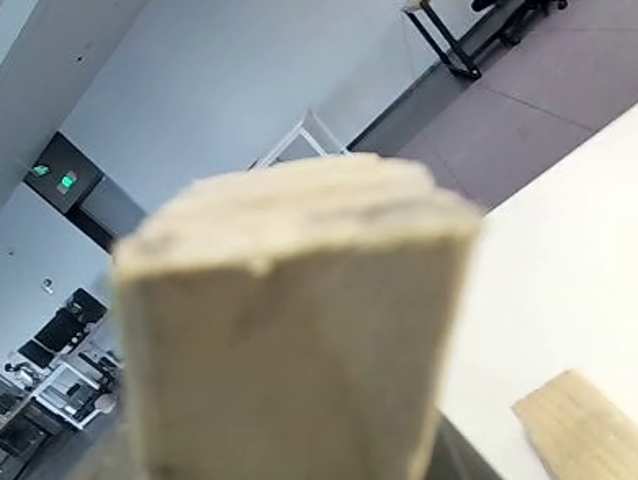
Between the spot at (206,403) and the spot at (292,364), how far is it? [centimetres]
around 1 cm

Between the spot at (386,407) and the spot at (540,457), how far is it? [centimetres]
around 22 cm

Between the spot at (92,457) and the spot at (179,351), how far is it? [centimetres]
around 4 cm

